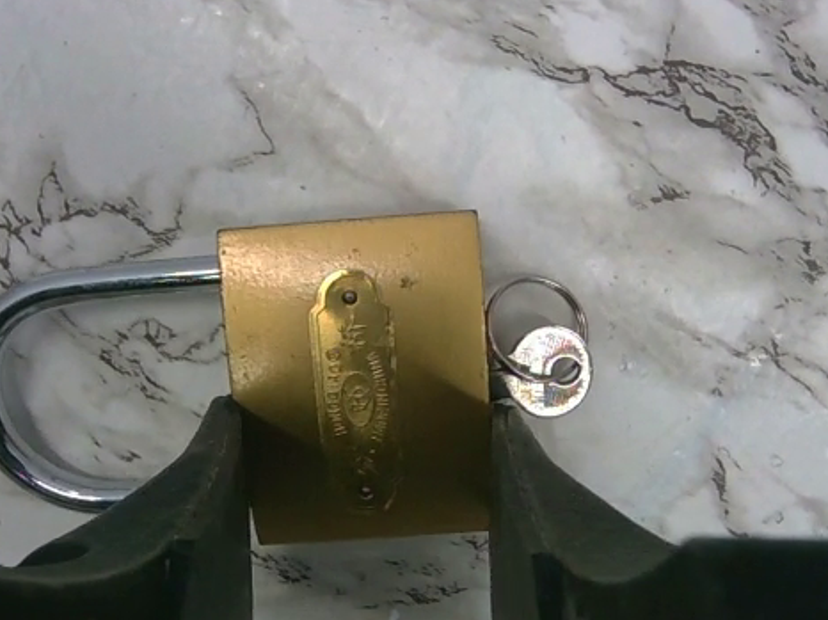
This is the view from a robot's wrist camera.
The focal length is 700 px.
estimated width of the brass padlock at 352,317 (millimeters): 50
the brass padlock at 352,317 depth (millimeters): 135
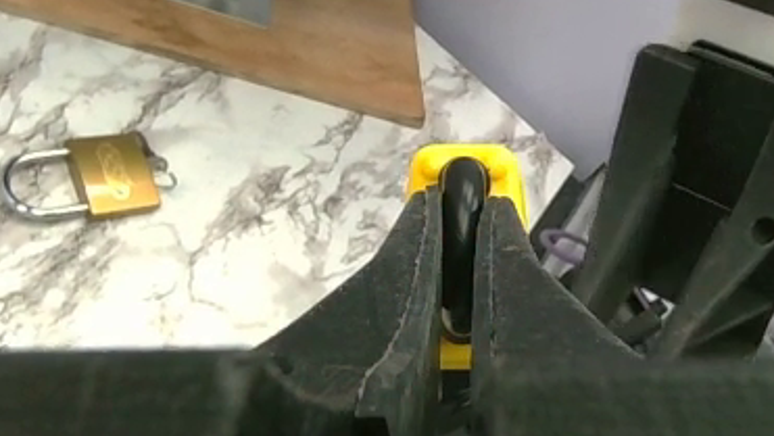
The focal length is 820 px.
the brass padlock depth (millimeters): 597
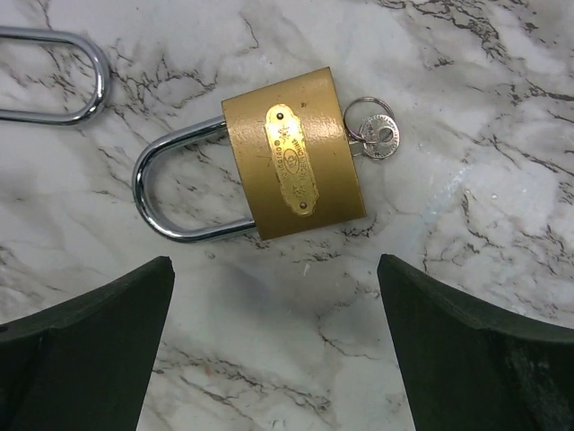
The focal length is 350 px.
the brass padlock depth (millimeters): 150
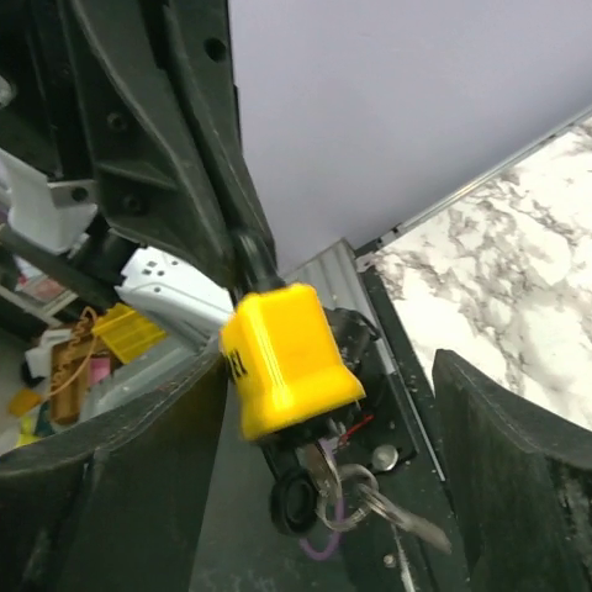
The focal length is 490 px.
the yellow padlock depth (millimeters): 119
